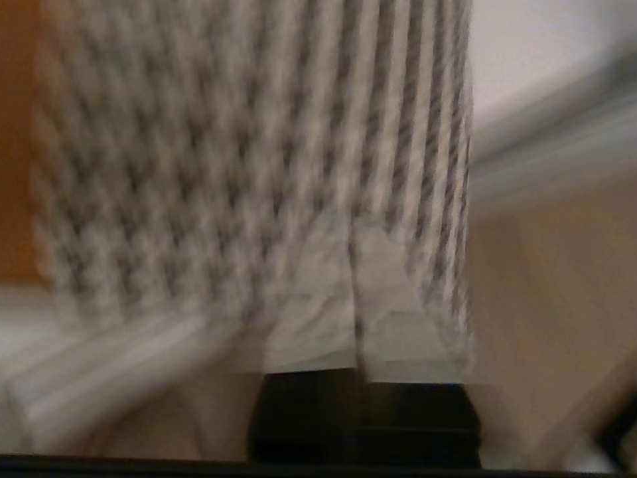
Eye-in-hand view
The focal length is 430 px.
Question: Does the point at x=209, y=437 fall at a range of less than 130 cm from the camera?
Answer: yes

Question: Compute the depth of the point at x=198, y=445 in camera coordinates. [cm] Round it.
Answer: Estimated at 76 cm.

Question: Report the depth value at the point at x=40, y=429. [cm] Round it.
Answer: Around 63 cm.

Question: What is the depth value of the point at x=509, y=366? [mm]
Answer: It's 1052 mm away.

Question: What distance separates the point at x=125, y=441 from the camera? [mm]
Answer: Depth: 722 mm.

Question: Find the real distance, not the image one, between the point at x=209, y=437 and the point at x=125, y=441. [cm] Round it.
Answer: 14 cm or so.

